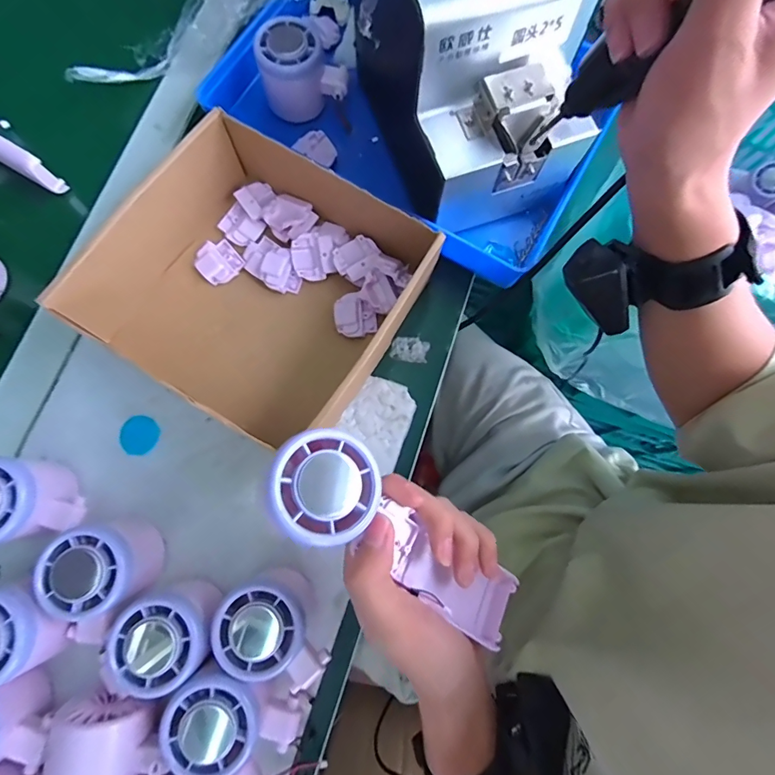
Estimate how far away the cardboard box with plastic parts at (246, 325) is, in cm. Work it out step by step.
Edges: (122, 204), (377, 367)
Actual size ≈ 23.4 cm
Size in the image = √((377 - 122)² + (367 - 204)²) = 303 px
Focal length ≈ 430 px
Distance = focal length · actual size / size in the image = 430 · 23.4 / 303 = 33.2 cm
